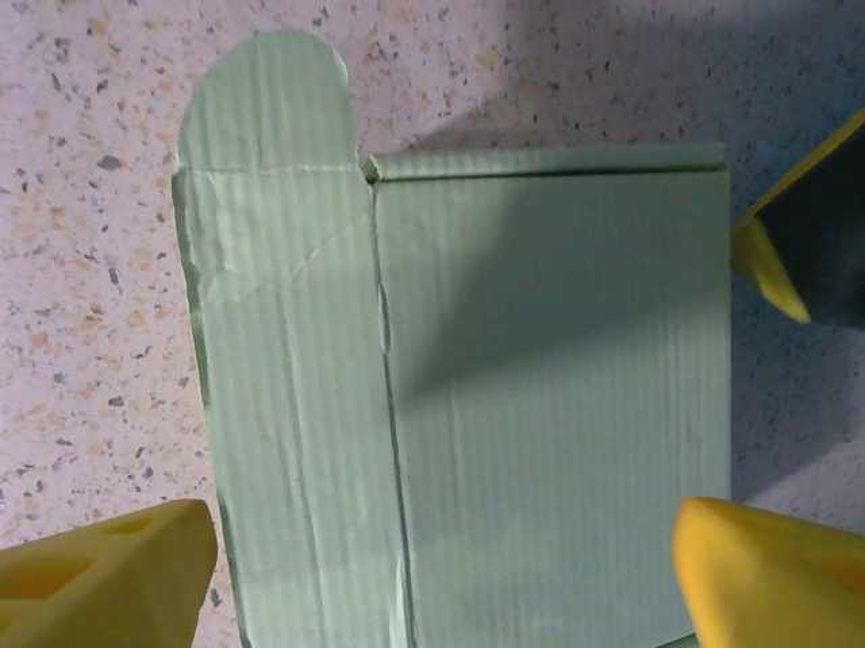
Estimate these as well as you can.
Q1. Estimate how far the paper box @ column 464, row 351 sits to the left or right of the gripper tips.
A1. right 0.5 cm

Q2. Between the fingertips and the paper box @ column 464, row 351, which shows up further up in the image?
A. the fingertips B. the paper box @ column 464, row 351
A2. B

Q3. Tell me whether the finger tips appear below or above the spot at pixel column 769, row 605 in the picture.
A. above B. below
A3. A

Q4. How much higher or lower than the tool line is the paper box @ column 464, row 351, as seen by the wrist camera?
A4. up 1.2 cm

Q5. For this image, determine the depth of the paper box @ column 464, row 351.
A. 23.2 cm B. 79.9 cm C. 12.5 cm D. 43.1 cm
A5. C

